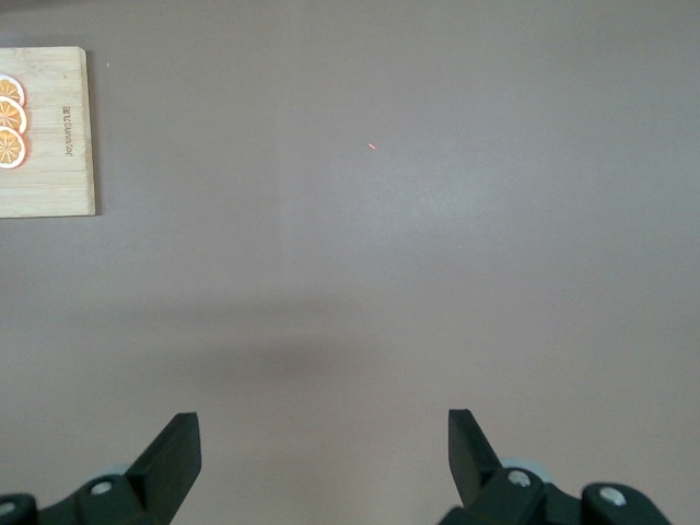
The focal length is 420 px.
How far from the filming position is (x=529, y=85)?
1.990ft

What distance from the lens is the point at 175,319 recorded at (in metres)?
0.636

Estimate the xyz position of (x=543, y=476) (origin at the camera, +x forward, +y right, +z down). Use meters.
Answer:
(0.647, 0.293, 0.327)

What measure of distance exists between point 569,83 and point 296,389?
23.72 inches

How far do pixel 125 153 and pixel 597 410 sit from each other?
807 millimetres

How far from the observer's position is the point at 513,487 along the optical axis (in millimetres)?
101

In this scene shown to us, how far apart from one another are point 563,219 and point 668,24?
0.308m

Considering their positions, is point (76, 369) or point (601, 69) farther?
point (76, 369)

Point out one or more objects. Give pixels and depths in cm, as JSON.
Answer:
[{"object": "board", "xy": [44, 131], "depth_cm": 60.1}]

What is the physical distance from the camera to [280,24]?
1.981 feet

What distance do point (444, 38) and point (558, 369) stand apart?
51.5cm

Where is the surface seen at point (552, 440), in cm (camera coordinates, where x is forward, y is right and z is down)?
(64.3, 30.7, 27.0)

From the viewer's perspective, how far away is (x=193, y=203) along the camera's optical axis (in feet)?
2.046

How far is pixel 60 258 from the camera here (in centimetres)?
63.0

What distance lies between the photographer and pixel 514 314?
63.0 cm

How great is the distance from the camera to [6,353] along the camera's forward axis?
0.642m
